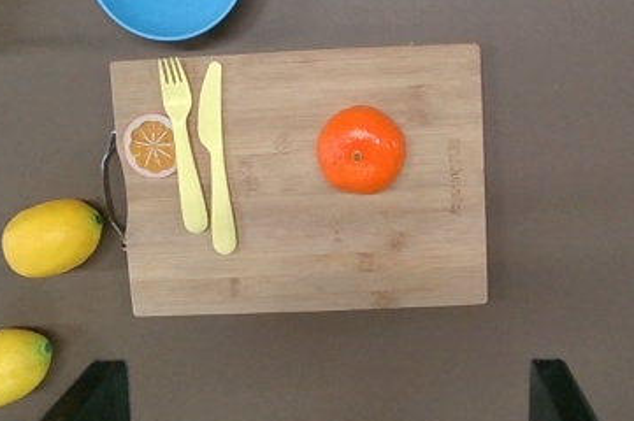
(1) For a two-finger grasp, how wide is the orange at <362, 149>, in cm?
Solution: 7.3 centimetres
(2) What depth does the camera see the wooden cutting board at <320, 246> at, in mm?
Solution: 616 millimetres
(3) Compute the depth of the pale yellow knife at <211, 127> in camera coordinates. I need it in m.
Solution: 0.603 metres
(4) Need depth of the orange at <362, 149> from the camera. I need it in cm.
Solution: 55.3 centimetres
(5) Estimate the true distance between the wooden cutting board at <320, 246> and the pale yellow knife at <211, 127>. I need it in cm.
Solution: 14.5 centimetres
